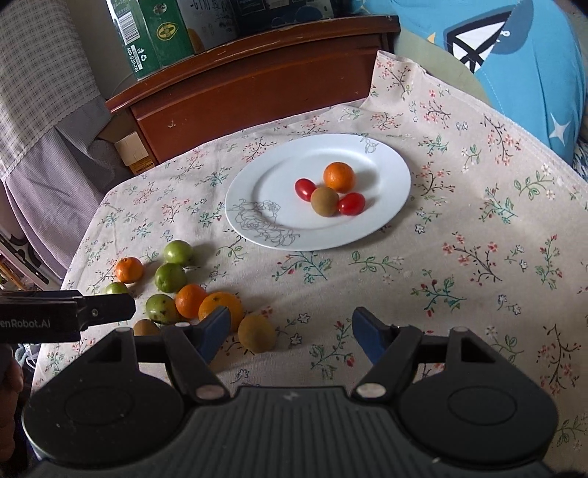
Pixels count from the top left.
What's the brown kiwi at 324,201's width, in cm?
2.7

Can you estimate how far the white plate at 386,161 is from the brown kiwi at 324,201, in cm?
10.2

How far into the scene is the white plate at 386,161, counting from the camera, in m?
0.289

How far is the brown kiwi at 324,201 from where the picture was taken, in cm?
25.2

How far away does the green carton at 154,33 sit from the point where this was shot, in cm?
27.6

